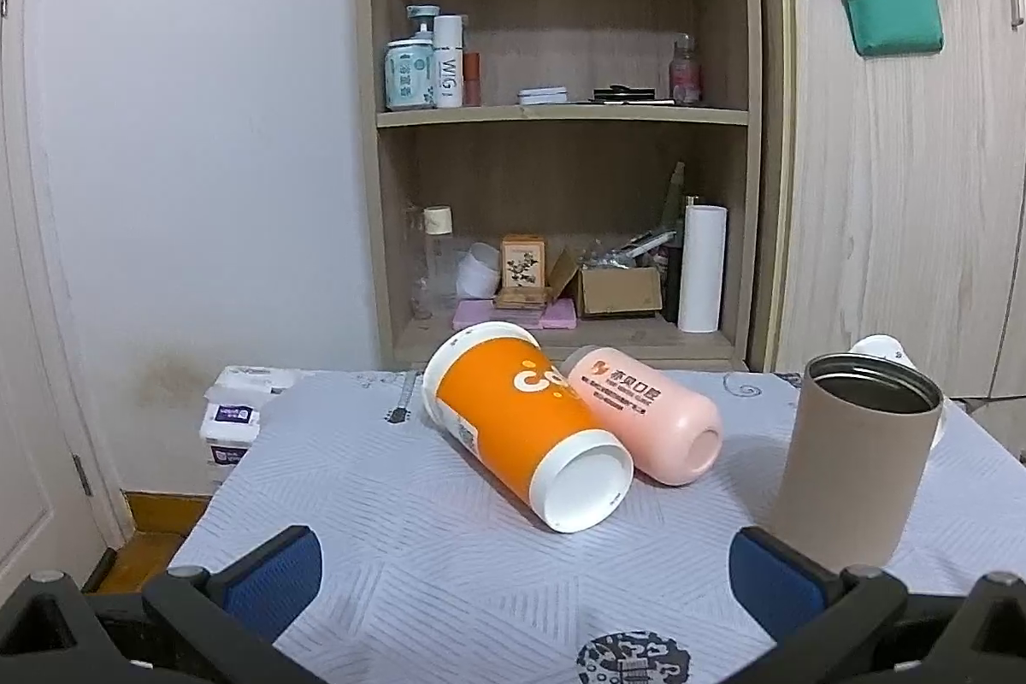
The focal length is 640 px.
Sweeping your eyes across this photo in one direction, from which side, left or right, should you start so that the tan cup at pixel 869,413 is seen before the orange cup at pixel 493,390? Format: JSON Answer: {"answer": "right"}
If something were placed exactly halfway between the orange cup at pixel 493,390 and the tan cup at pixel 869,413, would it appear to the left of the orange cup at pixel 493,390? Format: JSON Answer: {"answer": "no"}
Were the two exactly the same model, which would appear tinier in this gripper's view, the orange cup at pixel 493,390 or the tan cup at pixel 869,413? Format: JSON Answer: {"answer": "the orange cup"}
